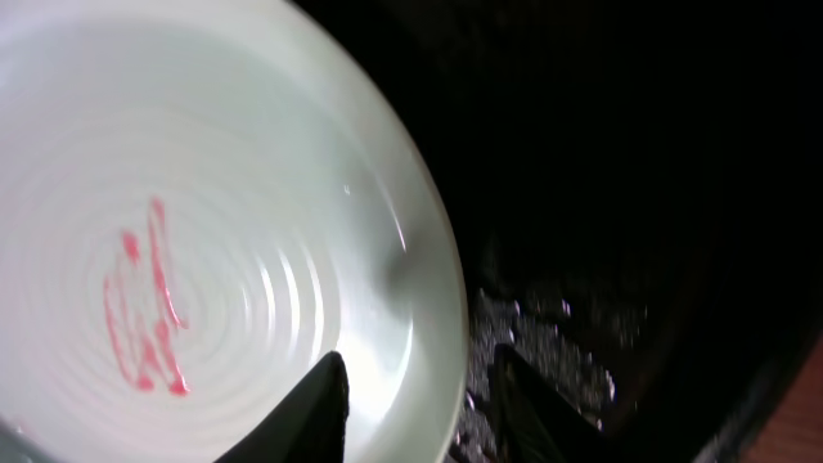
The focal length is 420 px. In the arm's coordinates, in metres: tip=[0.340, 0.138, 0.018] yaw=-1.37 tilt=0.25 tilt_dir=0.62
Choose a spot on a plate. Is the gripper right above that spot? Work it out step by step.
Plate: pixel (193, 193)
Where the gripper would land: (417, 329)
Gap right in the image ≈ -0.067 m
Gap up in the image ≈ 0.039 m
Image right, in the arm's axes = (cos(yaw), sin(yaw)) = (cos(-1.37), sin(-1.37)) = (0.199, -0.980)
Image up, in the arm's axes = (-sin(yaw), cos(yaw)) = (0.980, 0.199)
Move = gap right * image right + gap up * image up = -0.067 * (0.199, -0.980) + 0.039 * (0.980, 0.199) = (0.025, 0.073) m
Target = tip + move = (0.340, 0.138) + (0.025, 0.073) = (0.365, 0.211) m
Distance to move = sqrt(0.025^2 + 0.073^2) = 0.077 m
Lined up (within 0.02 m)? 0.077 >= 0.02, so no
